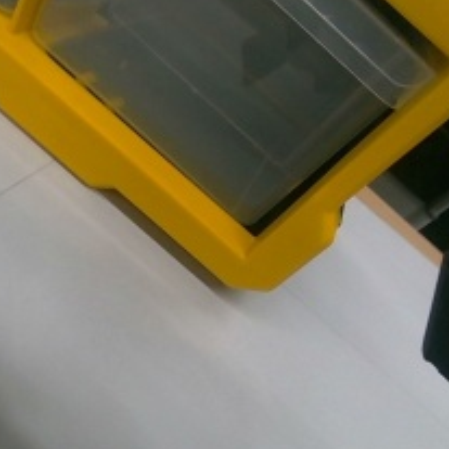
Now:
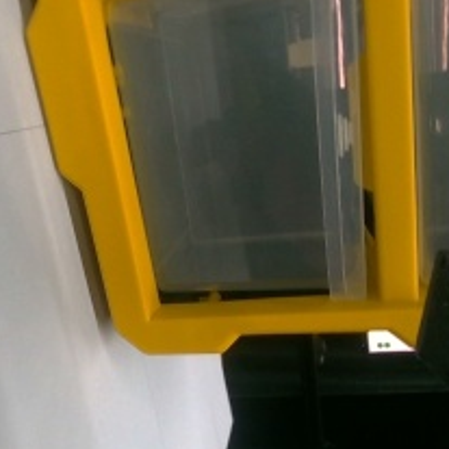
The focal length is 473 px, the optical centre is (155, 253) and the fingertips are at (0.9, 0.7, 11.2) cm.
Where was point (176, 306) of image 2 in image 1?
[268, 228]
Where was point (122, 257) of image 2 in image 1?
[182, 217]
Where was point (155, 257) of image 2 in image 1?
[222, 201]
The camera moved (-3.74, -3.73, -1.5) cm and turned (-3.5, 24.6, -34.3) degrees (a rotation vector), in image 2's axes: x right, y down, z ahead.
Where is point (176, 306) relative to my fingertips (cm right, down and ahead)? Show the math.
In image 1: (268, 228)
Lens distortion: small
Without the rotation = (268, 228) rotated by (3.5, -24.6, 34.3) degrees = (77, 209)
Disparity in x = 77 - 176 = -99 px
Pixels from centre = 77 - 155 = -78 px
Depth = (focal length * move right - pixels from centre * move ahead) / disparity = (473 * (-3.74) - (-78) * (-1.5)) / (-99) = (-1769.02 - 117) / (-99) = -1886.02 / (-99) = 19.1 cm
Right of the camera = (x - centre x) * depth / focal length = (176 - 155) * 19.1 / 473 = 0.8 cm
Down from the camera = (y - centre y) * depth / focal length = (306 - 253) * 19.1 / 473 = 2.1 cm
Offset = (right, down, depth) - fingertips = (0.8, 2.1, 19.1) - (0.9, 0.7, 11.2) = (-0.1, 1.4, 7.9) cm
Between the fingers? no
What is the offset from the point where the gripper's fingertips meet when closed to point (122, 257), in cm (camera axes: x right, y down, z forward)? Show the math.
In image 1: (182, 217)
Lens distortion: small
Without the rotation = (182, 217) rotated by (3.5, -24.6, 34.3) degrees = (9, 147)
Disparity in x = 9 - 122 = -113 px
Pixels from centre = 9 - 155 = -146 px
Depth = (focal length * move right - pixels from centre * move ahead) / disparity = (473 * (-3.74) - (-146) * (-1.5)) / (-113) = (-1769.02 - 219) / (-113) = -1988.02 / (-113) = 17.6 cm
Right of the camera = (x - centre x) * depth / focal length = (122 - 155) * 17.6 / 473 = -1.2 cm
Down from the camera = (y - centre y) * depth / focal length = (257 - 253) * 17.6 / 473 = 0.1 cm
Offset = (right, down, depth) - fingertips = (-1.2, 0.1, 17.6) - (0.9, 0.7, 11.2) = (-2.1, -0.6, 6.4) cm
Between the fingers? no
